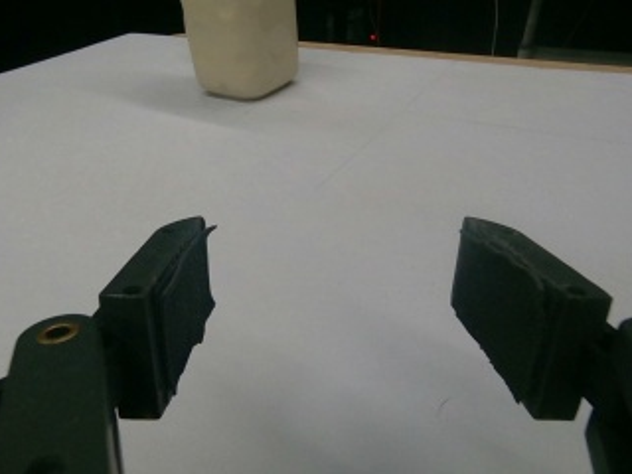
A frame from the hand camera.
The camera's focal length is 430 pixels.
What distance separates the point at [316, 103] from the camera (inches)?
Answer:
The point at [316, 103] sits about 14.5 inches away.
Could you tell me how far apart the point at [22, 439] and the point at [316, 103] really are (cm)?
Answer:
The distance is about 35.0 centimetres.
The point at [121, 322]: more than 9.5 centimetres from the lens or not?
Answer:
No.
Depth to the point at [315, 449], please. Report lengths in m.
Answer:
Roughly 0.133 metres from the viewpoint.
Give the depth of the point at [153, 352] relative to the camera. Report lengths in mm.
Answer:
Approximately 71 millimetres.
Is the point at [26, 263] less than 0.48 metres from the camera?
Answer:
Yes.
